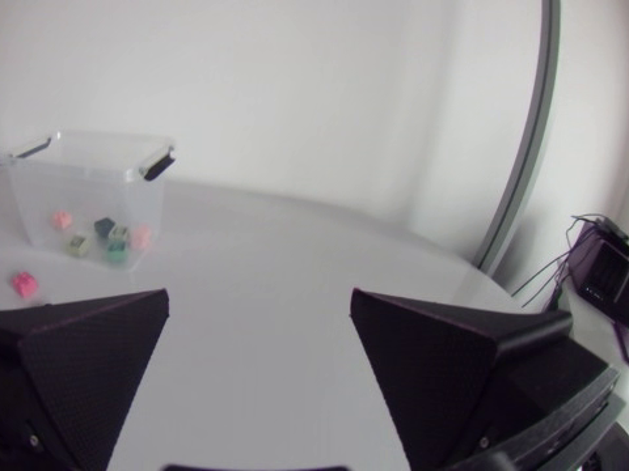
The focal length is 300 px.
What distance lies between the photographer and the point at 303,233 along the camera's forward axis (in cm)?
63.9

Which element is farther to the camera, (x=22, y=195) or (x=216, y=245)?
(x=216, y=245)

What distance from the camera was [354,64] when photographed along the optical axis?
0.641 m

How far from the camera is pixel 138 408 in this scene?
229mm

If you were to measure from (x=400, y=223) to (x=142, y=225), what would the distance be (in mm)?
709

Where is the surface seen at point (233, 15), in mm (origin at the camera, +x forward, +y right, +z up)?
(544, -168, 523)

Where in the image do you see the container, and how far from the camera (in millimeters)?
(93, 185), 304 millimeters

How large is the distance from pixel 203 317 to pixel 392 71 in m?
0.693

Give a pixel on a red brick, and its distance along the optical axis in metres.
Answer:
(24, 284), 0.268 metres

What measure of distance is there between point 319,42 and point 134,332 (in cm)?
72.4

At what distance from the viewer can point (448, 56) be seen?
2.103 ft

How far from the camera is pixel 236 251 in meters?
0.524

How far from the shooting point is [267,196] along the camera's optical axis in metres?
0.765

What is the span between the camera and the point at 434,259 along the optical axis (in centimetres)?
67.3

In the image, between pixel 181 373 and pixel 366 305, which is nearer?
pixel 366 305

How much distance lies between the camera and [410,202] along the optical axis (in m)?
0.849

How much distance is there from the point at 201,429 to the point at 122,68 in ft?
2.642

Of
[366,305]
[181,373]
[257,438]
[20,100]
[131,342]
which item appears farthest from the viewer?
[20,100]

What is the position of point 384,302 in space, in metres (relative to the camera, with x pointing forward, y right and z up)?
(0.094, 0.023, -0.022)
